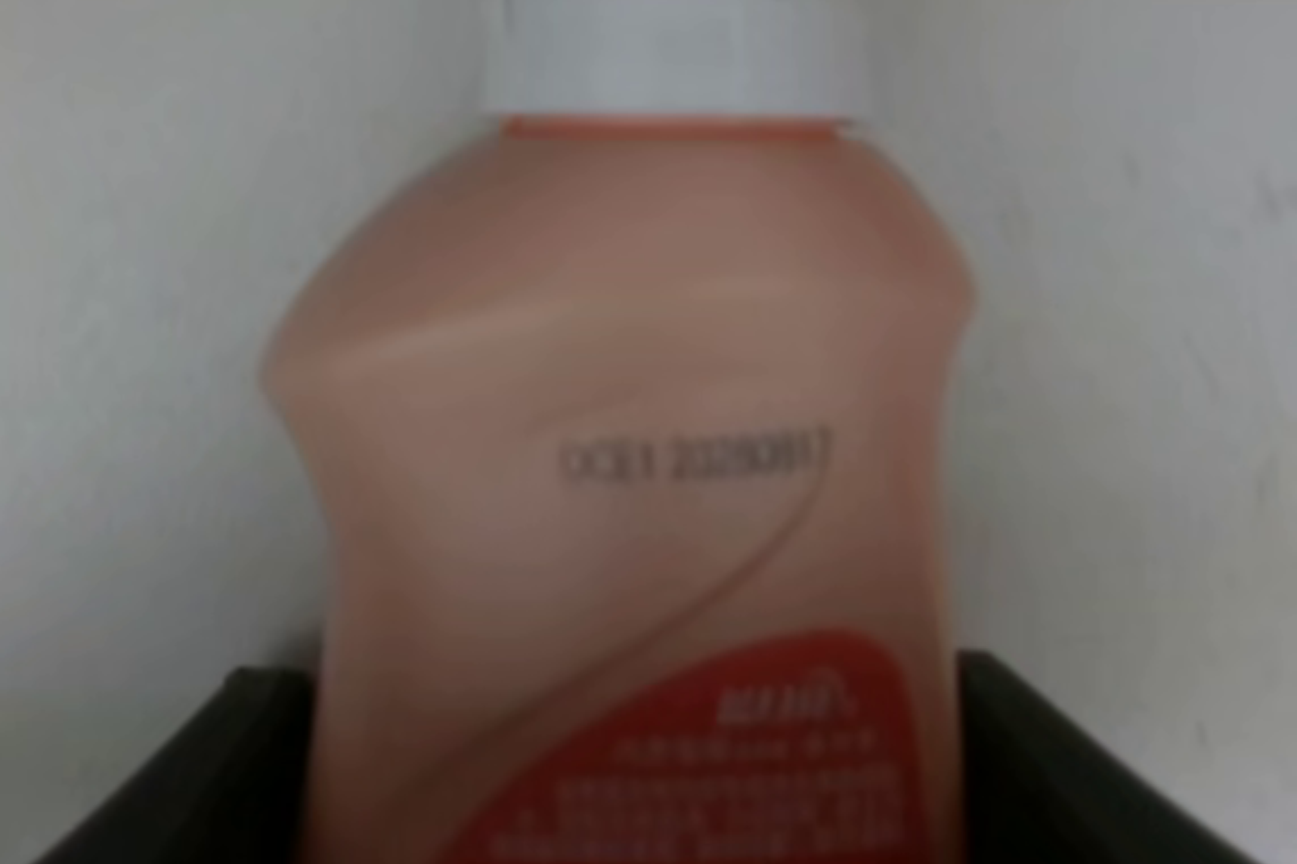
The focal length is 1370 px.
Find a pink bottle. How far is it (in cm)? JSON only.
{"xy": [626, 561], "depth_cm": 8.5}
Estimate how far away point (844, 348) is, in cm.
8.5
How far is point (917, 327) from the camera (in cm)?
8.9
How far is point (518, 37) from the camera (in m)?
0.088
